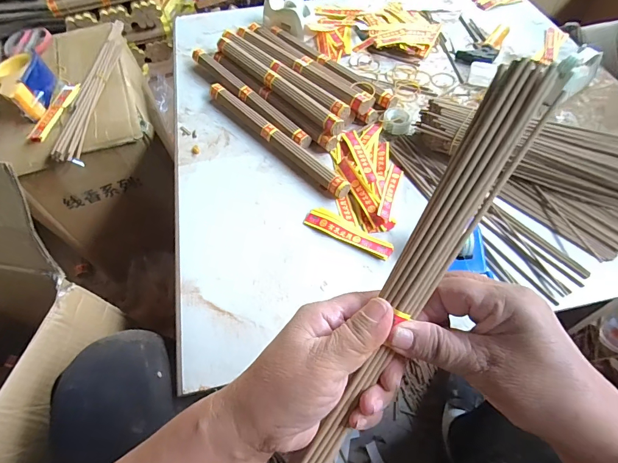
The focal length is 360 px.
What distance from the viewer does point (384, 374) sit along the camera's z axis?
0.21m

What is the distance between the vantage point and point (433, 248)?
0.20 metres

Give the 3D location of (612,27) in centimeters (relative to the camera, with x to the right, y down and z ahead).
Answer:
(65.1, -43.7, 77.5)

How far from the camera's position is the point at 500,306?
7.49 inches

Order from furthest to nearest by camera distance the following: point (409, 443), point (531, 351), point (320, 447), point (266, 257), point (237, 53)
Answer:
point (409, 443) > point (237, 53) > point (266, 257) > point (320, 447) > point (531, 351)

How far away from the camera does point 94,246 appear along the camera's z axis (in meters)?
0.78

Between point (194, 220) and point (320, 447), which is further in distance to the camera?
point (194, 220)

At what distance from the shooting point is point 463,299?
0.20 m

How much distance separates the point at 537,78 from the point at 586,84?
62.4 centimetres

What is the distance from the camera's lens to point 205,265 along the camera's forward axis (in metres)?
0.46

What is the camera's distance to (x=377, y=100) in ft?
2.00

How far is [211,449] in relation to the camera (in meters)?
0.20

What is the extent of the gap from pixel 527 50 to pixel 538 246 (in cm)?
47.1

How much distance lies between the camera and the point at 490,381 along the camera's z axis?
0.19 m

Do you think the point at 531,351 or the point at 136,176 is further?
the point at 136,176

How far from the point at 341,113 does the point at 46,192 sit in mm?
548

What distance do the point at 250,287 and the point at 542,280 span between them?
357mm

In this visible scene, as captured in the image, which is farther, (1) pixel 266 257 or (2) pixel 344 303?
(1) pixel 266 257

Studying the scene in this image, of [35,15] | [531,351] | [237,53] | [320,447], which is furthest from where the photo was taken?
[35,15]

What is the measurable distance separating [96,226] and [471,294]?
0.78 m

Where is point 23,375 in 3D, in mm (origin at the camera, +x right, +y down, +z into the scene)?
(-326, 165, 413)

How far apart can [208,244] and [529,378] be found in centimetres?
38.2

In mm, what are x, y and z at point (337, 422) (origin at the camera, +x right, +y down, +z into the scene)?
(17, 114, 216)
